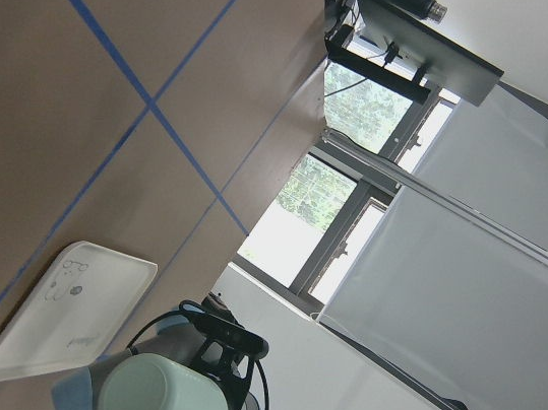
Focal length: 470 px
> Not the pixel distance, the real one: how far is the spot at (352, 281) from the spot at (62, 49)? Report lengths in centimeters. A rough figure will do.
244 centimeters.
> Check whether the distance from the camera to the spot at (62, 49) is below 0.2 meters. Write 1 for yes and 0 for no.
0
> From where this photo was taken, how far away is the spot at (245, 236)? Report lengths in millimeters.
1348 millimeters.
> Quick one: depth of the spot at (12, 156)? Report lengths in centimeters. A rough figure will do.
45 centimeters.
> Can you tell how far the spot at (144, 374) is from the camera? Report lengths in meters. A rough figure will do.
0.39 meters.
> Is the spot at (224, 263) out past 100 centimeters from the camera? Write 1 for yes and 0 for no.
1
